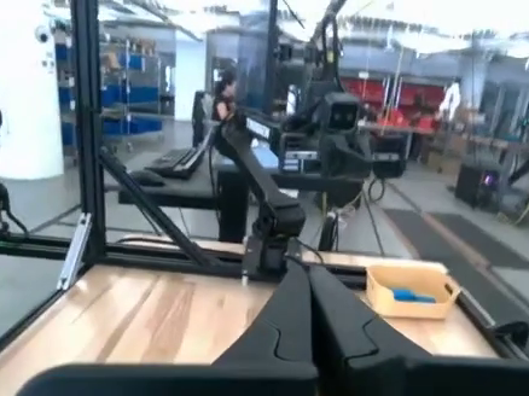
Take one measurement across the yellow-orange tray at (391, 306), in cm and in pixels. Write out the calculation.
Real size ≈ 16.4 cm
Edge pixels: (366, 286), (458, 292)
Size in the image = √((458 - 366)² + (292 - 286)²) = 92 px
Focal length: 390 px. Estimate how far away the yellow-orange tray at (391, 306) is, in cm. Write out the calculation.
Depth = focal length · real size / size in the image = 390 · 16.4 / 92 = 69.5 cm
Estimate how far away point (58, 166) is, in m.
4.22
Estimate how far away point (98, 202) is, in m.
0.76
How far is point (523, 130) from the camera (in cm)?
438.2
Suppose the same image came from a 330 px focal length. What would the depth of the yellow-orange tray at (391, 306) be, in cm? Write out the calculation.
Depth = focal length · real size / size in the image = 330 · 16.4 / 92 = 58.8 cm
